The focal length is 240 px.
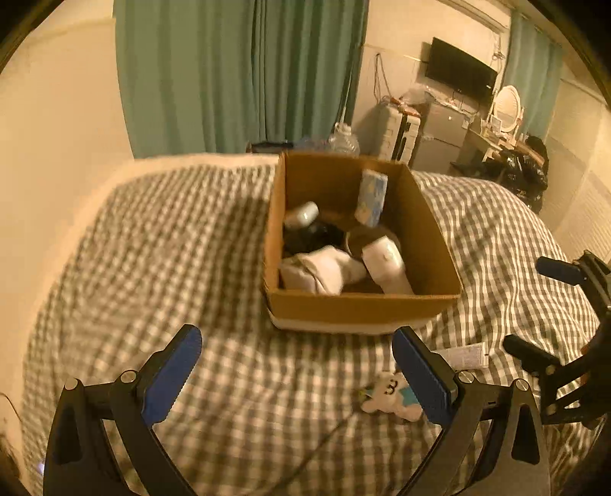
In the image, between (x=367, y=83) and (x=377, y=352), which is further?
(x=367, y=83)

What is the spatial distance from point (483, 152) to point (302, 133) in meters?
1.674

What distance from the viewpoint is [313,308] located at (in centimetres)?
18.8

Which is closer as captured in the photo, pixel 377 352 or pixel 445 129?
pixel 377 352

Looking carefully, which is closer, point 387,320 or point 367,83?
point 387,320

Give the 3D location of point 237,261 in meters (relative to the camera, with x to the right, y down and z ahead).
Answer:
(-0.076, -0.002, 0.298)

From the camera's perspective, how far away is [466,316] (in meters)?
0.224

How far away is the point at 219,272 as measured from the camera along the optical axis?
0.926ft

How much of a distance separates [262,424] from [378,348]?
0.148m

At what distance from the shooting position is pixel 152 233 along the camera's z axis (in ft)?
0.993

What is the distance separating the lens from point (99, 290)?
0.221 m

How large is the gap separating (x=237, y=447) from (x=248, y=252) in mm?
233

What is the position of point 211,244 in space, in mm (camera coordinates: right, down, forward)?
(-117, -24, 308)

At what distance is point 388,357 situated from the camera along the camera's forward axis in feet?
0.762

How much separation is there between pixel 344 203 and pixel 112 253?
0.351m

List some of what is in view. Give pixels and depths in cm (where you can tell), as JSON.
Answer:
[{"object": "water bottle", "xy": [343, 140]}, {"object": "white tube", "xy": [463, 356], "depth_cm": 19.9}, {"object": "blue-white carton", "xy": [370, 196], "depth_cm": 26.1}, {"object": "cardboard box", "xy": [363, 309], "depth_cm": 18.8}, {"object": "grey checked bedspread", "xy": [172, 267], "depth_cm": 27.0}, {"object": "small white plush toy", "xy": [389, 397], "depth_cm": 18.5}]

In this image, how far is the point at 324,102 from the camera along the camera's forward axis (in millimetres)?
1732

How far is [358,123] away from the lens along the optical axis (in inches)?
70.87
